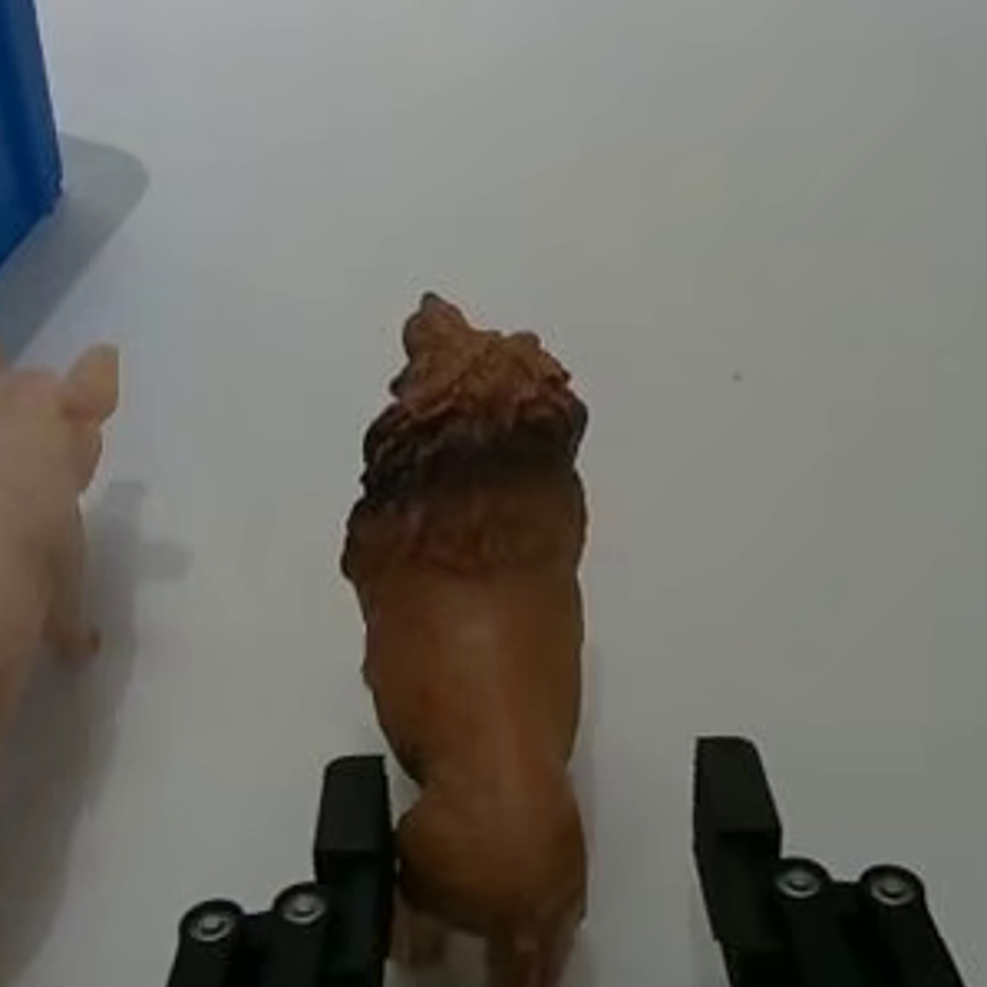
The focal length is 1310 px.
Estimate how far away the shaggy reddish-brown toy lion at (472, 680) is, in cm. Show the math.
Actual size ~ 2.8 cm
Endpoints: (364, 680), (579, 680)
Apparent size = 579 - 364 = 215 px
Depth = focal length * actual size / apparent size = 1310 * 2.8 / 215 = 17.1 cm
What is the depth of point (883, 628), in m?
0.230
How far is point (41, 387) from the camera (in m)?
0.193
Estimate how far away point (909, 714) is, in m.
0.218
